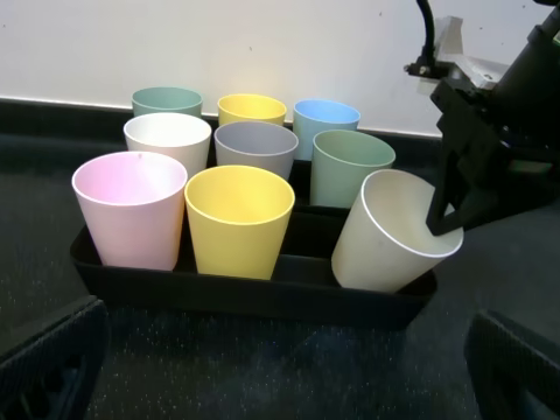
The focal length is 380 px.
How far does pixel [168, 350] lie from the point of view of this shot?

25.6 cm

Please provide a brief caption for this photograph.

Robotic gripper handling a pastel cup

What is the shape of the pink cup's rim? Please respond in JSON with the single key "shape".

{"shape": "circular"}

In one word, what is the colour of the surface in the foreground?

Black

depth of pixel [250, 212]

32.4 cm

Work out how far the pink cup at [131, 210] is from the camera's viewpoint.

24.4 cm

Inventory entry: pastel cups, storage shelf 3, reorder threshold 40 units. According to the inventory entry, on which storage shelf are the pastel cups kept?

Shelf 3

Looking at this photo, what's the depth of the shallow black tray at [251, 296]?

28.3 cm

